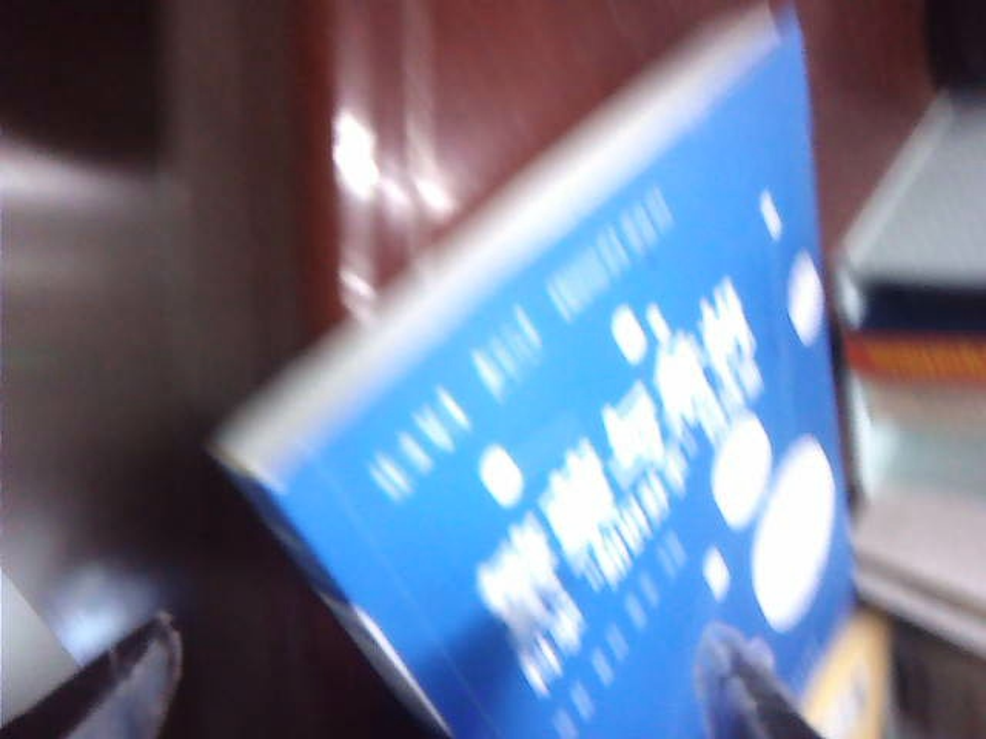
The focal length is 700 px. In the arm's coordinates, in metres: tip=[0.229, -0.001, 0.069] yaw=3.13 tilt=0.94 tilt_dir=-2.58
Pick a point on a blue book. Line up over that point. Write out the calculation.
Blue book: pixel (566, 468)
Spot straight below the gripper: (362, 616)
Offset right in the image ≈ 0.046 m
Offset up in the image ≈ 0.017 m
Image right, in the arm's axes = (cos(yaw), sin(yaw)) = (cos(3.13), sin(3.13)) = (-1.000, 0.012)
Image up, in the arm's axes = (-sin(yaw), cos(yaw)) = (-0.012, -1.000)
Move = offset right × image right + offset up × image up = 0.046 × (-1.000, 0.012) + 0.017 × (-0.012, -1.000) = (-0.046, -0.016) m
Goal = tip + move = (0.229, -0.001) + (-0.046, -0.016) = (0.183, -0.017) m
Length of the move = √((-0.046)² + (-0.016)²) = 0.049 m
Lined up already (within 0.02 m)? 0.049 ≥ 0.02, so no
